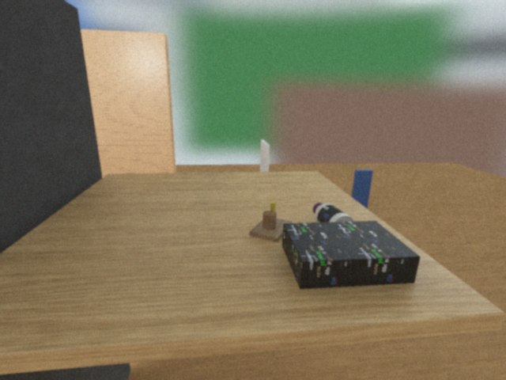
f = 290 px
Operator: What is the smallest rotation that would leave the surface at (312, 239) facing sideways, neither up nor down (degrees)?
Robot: 90°.
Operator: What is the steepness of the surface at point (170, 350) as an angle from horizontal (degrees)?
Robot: 90°.
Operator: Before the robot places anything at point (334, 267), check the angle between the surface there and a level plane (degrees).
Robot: 90°.
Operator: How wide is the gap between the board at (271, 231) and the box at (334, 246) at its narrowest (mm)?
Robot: 16 millimetres.
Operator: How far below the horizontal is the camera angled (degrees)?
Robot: 18°.
